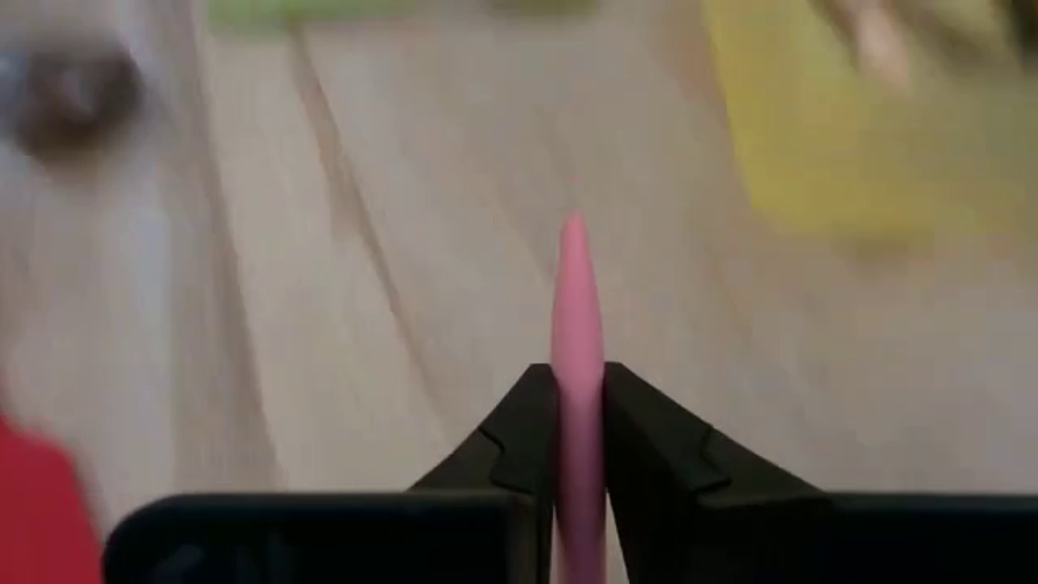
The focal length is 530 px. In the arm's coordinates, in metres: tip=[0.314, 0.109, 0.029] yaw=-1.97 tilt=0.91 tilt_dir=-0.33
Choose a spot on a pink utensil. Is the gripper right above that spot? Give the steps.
Pink utensil: at (576, 351)
Where the gripper would land: (573, 383)
Gap right in the picture ~ 0.001 m
Gap up in the picture ~ 0.003 m
Picture right, in the arm's axes = (cos(yaw), sin(yaw)) = (cos(-1.97), sin(-1.97)) = (-0.389, -0.921)
Picture up, in the arm's axes = (-sin(yaw), cos(yaw)) = (0.921, -0.389)
Move = gap right * picture right + gap up * picture up = 0.001 * (-0.389, -0.921) + 0.003 * (0.921, -0.389) = (0.002, -0.002) m
Target = tip + move = (0.314, 0.109) + (0.002, -0.002) = (0.316, 0.107) m
Length of the move = sqrt(0.002**2 + (-0.002)**2) = 0.003 m
Lined up (within 0.02 m)? 0.003 < 0.02, so yes
